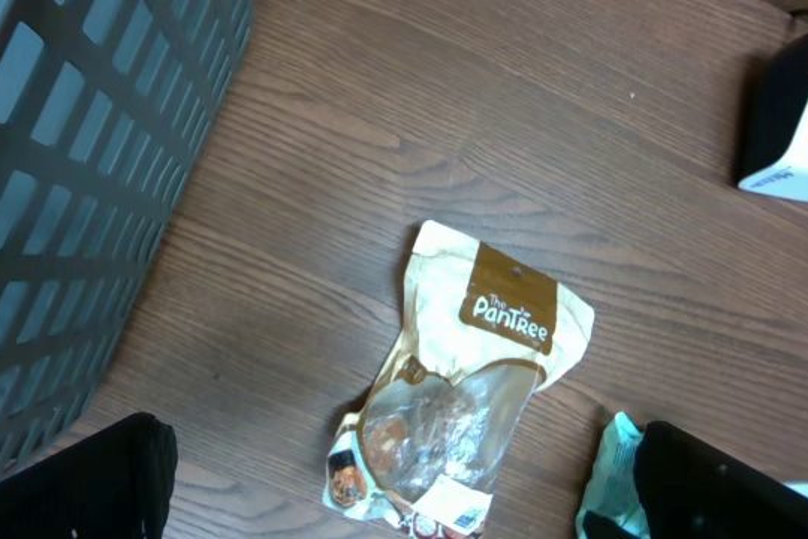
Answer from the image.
The arm's lateral step to align the jaws with the snack bag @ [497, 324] is 2.6 in right.
